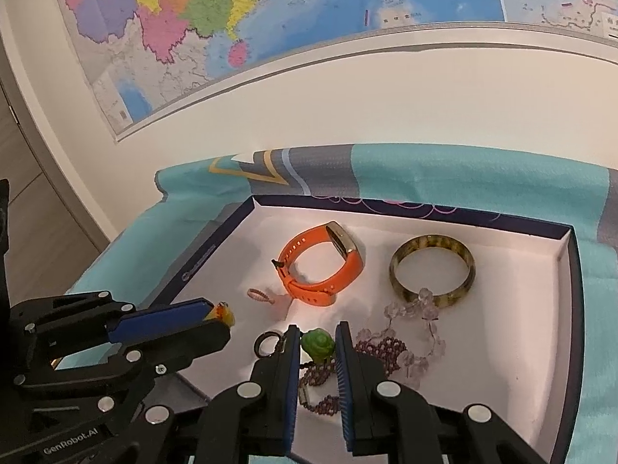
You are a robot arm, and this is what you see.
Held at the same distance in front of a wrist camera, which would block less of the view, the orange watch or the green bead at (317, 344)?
The green bead
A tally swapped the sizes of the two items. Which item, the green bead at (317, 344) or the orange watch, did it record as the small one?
The orange watch
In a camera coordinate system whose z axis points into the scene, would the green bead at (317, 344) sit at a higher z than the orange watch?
No
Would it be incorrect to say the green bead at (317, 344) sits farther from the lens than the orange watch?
Yes
